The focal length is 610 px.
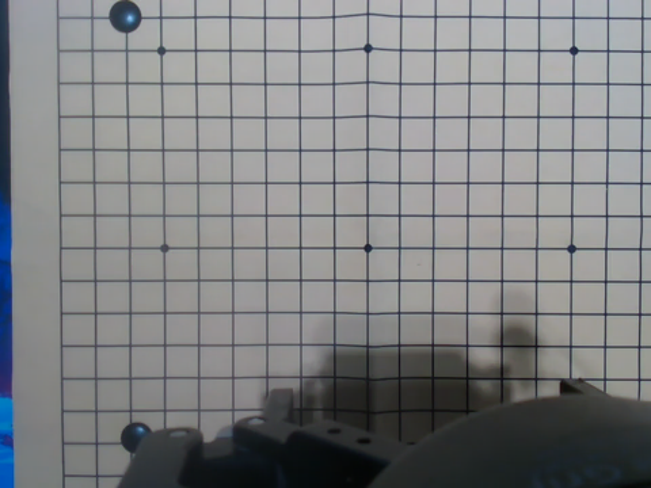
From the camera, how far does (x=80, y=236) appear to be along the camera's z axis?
0.425 metres

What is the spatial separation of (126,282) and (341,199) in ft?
0.525

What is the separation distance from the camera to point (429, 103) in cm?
42.6

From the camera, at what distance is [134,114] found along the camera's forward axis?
424mm

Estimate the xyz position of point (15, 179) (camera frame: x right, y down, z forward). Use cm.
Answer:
(-21.5, -4.5, 42.4)

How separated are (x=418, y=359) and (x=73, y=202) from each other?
0.865ft

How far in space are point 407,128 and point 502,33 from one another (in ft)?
0.300

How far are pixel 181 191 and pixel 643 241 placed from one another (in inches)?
12.70

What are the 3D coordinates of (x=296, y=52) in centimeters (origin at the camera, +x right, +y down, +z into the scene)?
(-2.0, -13.3, 42.5)

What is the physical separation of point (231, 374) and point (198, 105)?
0.189 m

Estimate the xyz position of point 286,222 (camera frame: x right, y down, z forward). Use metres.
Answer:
(-0.027, -0.015, 0.427)

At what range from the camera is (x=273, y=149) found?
426 mm

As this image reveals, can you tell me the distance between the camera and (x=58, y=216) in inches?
16.73

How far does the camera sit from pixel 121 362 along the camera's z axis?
1.400 feet

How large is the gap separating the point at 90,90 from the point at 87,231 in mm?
97

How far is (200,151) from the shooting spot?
425 mm

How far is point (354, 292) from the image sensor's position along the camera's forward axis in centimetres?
42.8

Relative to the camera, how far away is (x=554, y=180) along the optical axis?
42.8 centimetres
